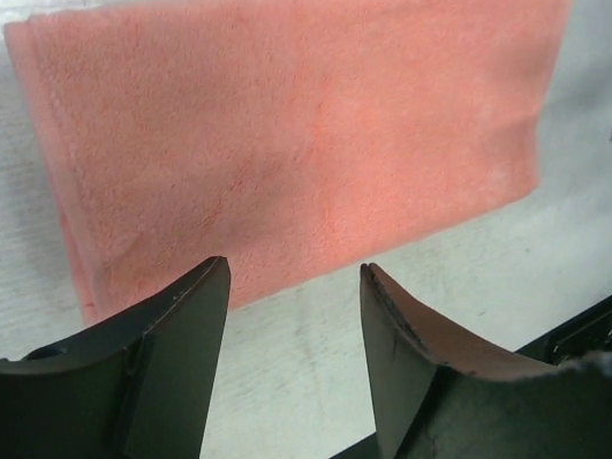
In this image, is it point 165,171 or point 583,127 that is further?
point 583,127

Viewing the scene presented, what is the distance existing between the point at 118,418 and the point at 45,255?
12.9cm

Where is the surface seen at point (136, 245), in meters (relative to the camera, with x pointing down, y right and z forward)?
(0.006, -0.066, 0.176)

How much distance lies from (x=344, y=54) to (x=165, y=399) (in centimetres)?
15.2

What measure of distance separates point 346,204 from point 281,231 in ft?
0.115

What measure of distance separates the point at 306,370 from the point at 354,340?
0.035 metres

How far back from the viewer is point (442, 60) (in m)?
0.212

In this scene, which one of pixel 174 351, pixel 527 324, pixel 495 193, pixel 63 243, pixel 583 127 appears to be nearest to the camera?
pixel 174 351

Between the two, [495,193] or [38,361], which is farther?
[495,193]

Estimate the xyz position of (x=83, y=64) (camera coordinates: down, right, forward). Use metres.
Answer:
(-0.057, -0.076, 0.153)

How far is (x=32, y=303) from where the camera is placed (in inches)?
6.95

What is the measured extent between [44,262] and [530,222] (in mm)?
306

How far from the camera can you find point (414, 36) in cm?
19.9

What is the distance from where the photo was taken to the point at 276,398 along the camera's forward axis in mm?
259

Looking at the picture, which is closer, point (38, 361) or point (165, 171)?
point (38, 361)

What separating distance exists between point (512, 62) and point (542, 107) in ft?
0.230

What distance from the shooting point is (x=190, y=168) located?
17.9 cm

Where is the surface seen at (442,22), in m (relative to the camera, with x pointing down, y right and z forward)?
(-0.094, 0.062, 0.203)

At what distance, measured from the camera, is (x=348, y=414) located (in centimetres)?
29.6

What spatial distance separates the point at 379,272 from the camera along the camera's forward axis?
13.0 centimetres

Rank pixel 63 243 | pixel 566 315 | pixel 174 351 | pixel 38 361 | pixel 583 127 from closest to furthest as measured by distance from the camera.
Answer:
1. pixel 38 361
2. pixel 174 351
3. pixel 63 243
4. pixel 583 127
5. pixel 566 315

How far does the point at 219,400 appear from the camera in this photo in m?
0.239

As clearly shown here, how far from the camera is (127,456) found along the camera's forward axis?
71 millimetres
